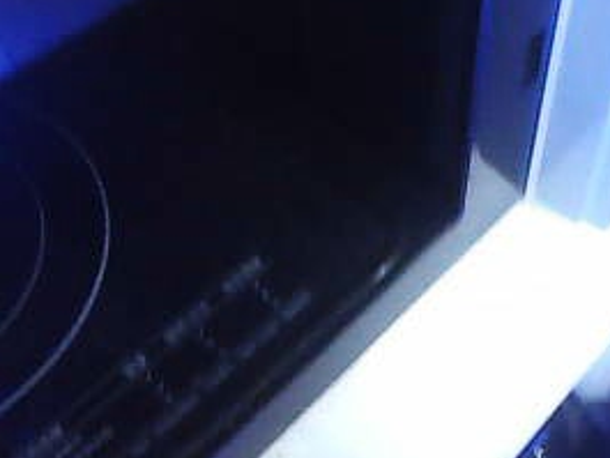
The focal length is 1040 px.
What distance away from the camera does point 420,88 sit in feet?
1.137

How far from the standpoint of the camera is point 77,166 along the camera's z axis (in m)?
0.400

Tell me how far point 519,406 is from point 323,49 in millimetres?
160

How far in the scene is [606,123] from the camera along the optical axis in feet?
1.179

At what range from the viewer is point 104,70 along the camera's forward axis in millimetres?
425

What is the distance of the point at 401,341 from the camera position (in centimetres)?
41.7

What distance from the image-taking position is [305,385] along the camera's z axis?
1.186ft

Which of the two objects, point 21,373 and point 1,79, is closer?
point 1,79

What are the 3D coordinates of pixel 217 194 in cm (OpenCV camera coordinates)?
(-3.1, -1.3, 39.0)

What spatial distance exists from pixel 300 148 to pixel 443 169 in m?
0.059

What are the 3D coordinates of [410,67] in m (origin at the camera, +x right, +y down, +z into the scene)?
(0.034, -0.053, 0.342)

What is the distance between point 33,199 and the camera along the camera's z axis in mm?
393

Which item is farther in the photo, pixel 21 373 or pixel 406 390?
pixel 406 390

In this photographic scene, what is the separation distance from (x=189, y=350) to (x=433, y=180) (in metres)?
0.102

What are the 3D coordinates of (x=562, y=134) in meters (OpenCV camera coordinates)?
(0.095, -0.035, 0.379)

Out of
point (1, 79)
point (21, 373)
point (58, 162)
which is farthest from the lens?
point (58, 162)

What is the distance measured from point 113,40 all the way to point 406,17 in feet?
0.492

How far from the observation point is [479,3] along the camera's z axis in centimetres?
30.1

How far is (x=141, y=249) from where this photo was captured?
37.9cm

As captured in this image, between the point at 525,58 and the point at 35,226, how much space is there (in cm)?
17.9

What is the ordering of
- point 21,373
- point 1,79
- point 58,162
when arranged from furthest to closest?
point 58,162 → point 21,373 → point 1,79

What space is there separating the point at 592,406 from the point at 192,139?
1.393 feet
